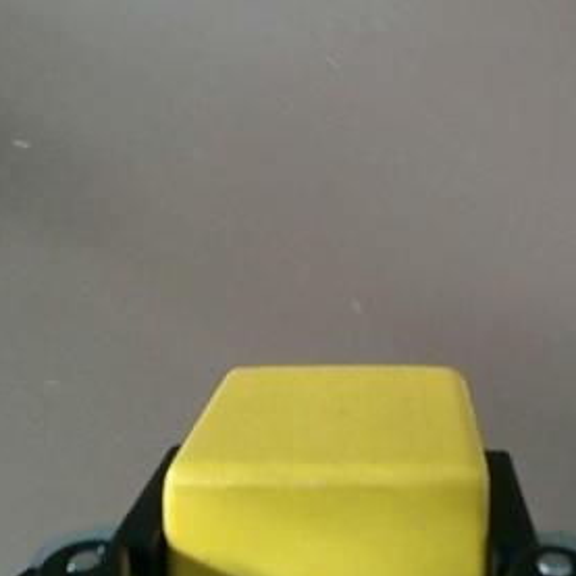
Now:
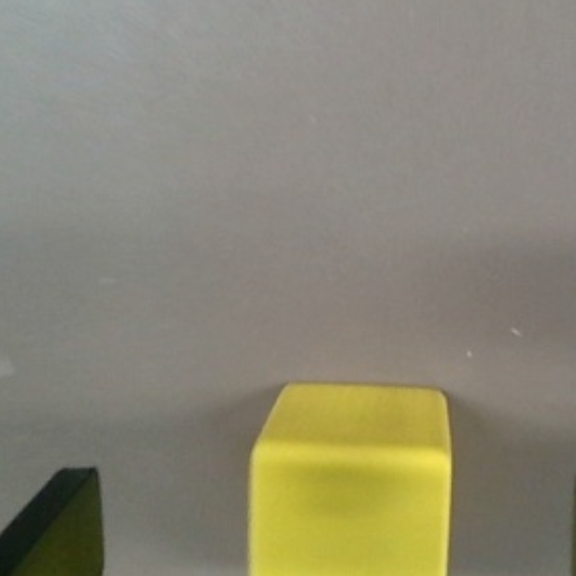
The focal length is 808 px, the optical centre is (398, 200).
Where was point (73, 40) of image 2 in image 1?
[474, 171]
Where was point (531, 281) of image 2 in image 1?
out of view
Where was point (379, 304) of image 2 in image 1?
[554, 354]
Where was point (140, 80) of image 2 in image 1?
[496, 203]
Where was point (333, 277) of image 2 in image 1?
[539, 332]
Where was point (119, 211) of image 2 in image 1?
[455, 257]
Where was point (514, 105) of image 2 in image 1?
out of view
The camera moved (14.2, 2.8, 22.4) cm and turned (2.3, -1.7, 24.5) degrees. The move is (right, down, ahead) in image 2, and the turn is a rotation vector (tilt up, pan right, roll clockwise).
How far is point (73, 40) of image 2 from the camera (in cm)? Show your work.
In image 1: (474, 171)
Lens distortion: small
Without the rotation = (474, 171) rotated by (-2.3, 1.7, -24.5) degrees = (485, 168)
Parallax in x = 485 − 73 = 412 px
Pixels from centre = 485 − 398 = 87 px
Depth = (focal length × move right − pixels from centre × move ahead) / parallax = (808 × 14.2 − 87 × 22.4) / 412 = (11473.6 − 1948.8) / 412 = 9524.8 / 412 = 23.1 cm
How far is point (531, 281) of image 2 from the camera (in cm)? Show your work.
In image 1: out of view, so can't triangulate
Estimated depth ≈ 23.7 cm
